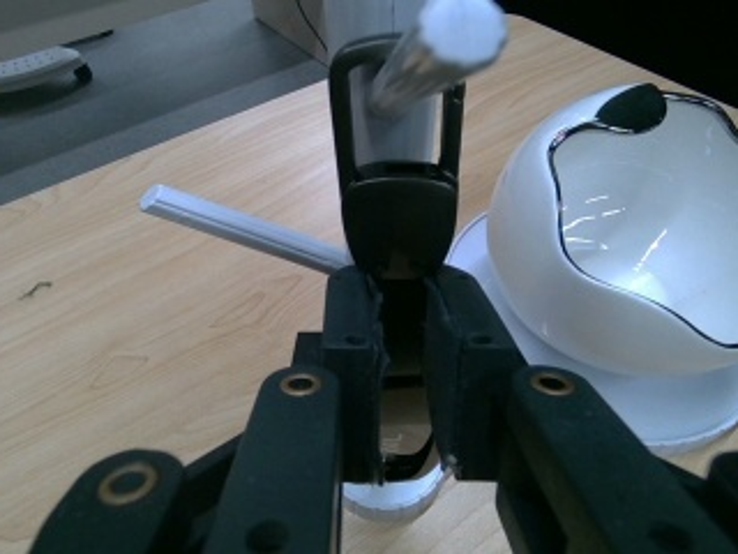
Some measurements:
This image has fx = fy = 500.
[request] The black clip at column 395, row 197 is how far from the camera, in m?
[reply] The depth is 0.092 m.
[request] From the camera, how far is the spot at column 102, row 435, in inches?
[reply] Approximately 9.5 in.
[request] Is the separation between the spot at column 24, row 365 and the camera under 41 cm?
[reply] Yes.
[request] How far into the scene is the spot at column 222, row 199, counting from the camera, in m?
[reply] Looks like 0.354 m.
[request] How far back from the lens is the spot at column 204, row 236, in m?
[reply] That's 0.330 m.
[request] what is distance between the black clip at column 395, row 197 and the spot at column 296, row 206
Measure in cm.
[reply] Roughly 26.5 cm.
